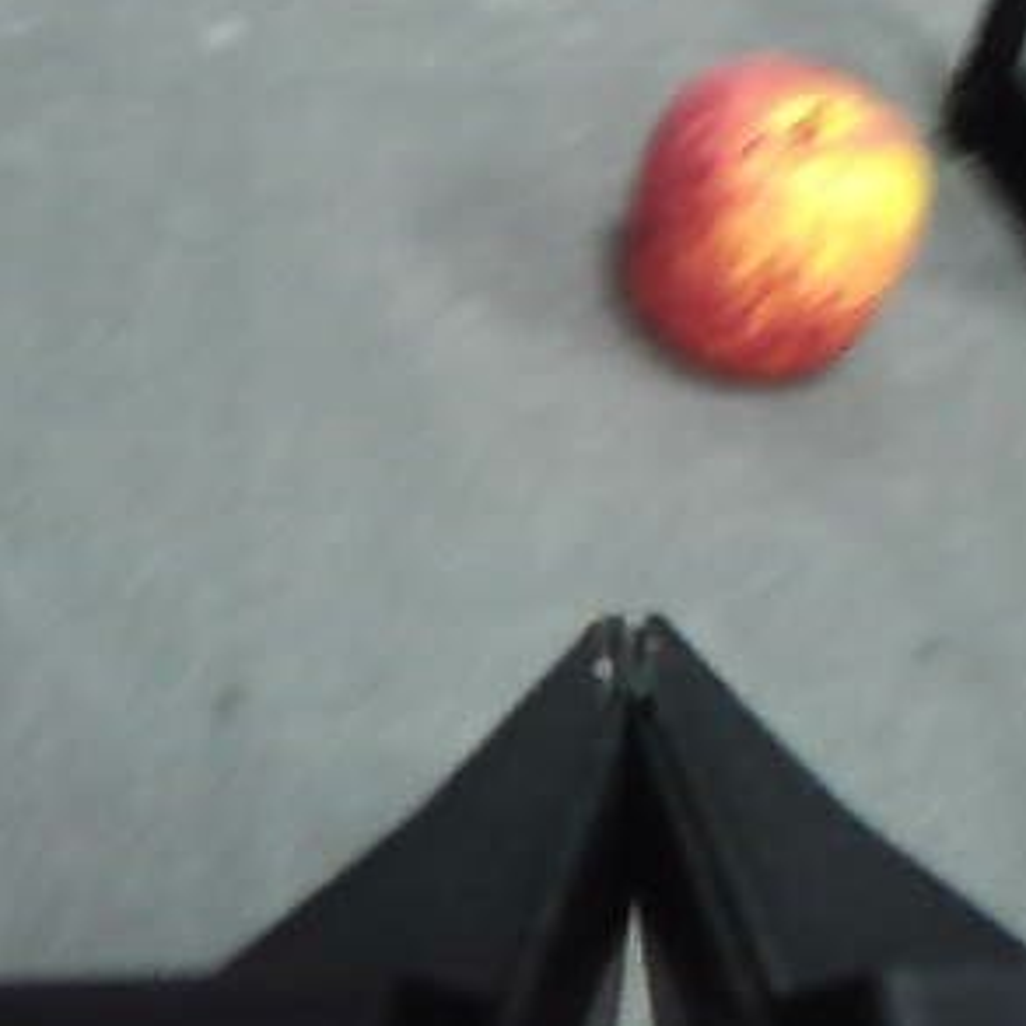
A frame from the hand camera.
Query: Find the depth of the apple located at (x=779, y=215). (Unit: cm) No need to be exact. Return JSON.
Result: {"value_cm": 37}
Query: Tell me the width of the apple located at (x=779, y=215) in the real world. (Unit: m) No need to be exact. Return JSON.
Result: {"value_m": 0.07}
